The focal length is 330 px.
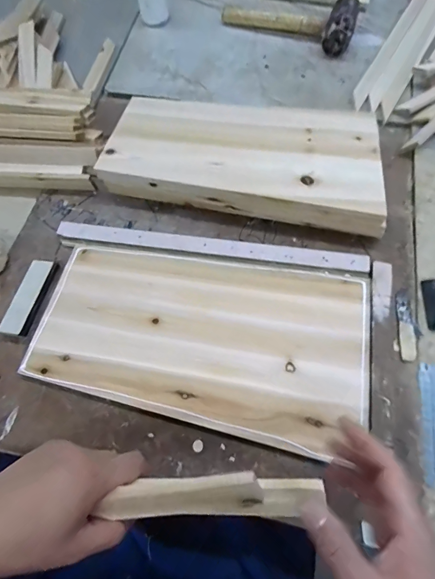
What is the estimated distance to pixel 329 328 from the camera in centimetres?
42.6

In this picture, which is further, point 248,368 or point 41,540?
point 248,368

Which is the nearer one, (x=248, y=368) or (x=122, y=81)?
(x=248, y=368)

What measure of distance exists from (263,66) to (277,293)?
49.8 cm

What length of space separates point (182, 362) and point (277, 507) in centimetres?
19.6

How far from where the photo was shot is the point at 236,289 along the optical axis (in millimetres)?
447

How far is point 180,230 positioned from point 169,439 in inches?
11.55

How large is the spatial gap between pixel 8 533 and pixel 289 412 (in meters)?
0.281

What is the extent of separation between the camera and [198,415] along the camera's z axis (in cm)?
39.0

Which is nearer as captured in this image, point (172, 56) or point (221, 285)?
point (221, 285)

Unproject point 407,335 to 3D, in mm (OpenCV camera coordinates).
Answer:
(248, 60, 425)

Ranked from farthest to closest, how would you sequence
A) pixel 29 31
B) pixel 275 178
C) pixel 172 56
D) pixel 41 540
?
pixel 172 56 → pixel 29 31 → pixel 275 178 → pixel 41 540

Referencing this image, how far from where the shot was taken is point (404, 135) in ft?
1.946

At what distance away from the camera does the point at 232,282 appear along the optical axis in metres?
0.450

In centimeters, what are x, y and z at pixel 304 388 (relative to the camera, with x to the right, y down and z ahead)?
(10.5, 12.0, 39.3)

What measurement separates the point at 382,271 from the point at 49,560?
46.8 cm

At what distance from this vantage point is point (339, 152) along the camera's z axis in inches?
20.09

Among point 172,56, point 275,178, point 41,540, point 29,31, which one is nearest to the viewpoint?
point 41,540

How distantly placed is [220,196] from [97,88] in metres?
0.390

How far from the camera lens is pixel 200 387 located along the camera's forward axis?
15.78 inches

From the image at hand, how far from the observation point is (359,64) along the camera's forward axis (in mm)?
649

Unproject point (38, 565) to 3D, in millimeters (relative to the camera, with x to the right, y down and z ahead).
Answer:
(-133, 207, 245)

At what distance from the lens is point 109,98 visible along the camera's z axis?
646 millimetres
